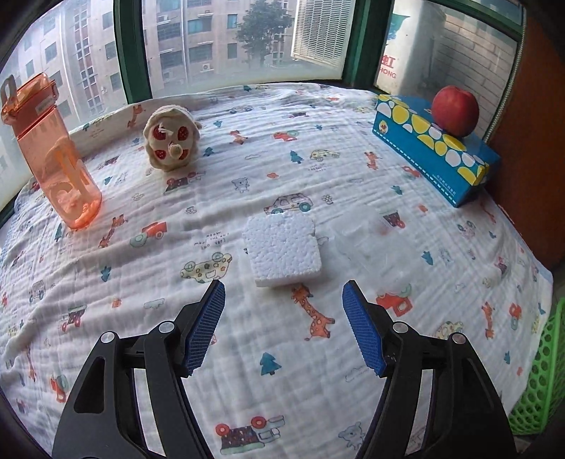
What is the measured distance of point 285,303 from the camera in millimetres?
174

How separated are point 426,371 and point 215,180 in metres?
0.312

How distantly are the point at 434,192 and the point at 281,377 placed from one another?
323 mm

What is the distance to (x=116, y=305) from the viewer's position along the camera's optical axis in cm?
15.1

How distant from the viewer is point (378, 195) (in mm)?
260

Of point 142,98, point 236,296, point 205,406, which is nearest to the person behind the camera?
point 205,406

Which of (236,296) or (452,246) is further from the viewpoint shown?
(452,246)

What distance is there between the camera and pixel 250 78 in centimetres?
44.7

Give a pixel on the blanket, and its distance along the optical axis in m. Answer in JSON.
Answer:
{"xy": [247, 353], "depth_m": 0.146}

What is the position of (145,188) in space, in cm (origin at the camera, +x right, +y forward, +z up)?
(-18.5, 24.4, 5.2)

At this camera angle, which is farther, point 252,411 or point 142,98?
point 142,98

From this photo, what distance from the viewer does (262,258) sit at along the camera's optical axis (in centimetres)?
17.2

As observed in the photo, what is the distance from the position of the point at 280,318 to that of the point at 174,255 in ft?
0.383

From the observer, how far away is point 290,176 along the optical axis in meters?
0.270

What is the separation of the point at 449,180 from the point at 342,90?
38.7 centimetres

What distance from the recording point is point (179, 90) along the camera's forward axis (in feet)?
1.227

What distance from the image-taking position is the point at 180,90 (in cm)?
37.5

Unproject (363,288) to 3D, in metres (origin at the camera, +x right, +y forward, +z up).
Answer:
(0.073, 0.185, -0.055)
